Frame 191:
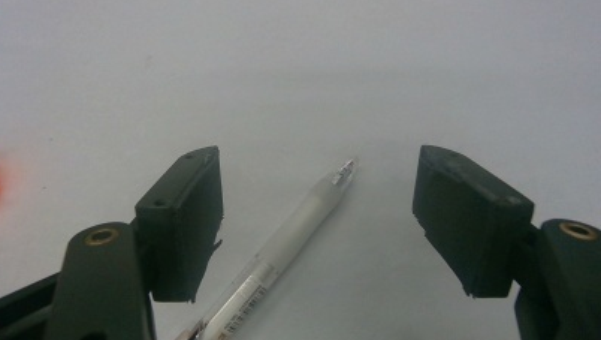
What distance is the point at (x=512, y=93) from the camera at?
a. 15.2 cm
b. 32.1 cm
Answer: a
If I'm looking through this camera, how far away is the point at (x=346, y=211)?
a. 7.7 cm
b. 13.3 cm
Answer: b
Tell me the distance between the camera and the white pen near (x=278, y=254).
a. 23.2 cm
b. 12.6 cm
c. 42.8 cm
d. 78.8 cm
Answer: b
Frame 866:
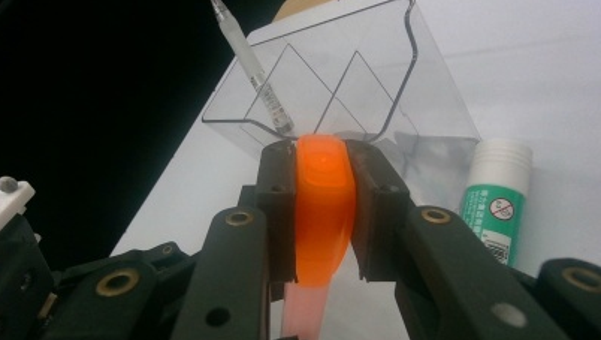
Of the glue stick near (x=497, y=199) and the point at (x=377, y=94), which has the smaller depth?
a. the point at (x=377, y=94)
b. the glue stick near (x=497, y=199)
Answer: b
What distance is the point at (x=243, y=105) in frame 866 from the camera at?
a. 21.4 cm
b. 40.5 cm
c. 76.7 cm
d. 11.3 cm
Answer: a
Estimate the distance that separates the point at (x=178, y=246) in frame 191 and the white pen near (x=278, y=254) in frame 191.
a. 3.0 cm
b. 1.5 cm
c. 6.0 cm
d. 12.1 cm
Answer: c
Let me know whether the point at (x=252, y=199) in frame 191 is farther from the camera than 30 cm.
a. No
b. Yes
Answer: a
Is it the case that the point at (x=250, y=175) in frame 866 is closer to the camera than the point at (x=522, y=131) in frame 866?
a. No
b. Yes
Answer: a
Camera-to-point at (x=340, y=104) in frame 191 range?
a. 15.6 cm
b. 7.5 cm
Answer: a
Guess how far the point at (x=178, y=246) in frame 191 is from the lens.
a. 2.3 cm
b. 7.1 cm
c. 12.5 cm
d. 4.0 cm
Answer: b
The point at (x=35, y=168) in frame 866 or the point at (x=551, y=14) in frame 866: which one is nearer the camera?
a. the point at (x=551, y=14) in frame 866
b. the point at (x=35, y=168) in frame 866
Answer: a
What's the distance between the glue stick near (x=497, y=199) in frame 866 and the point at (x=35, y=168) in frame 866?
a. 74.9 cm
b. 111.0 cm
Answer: b
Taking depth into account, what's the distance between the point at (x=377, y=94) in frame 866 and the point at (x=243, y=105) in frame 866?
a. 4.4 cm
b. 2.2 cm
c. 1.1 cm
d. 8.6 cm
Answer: d
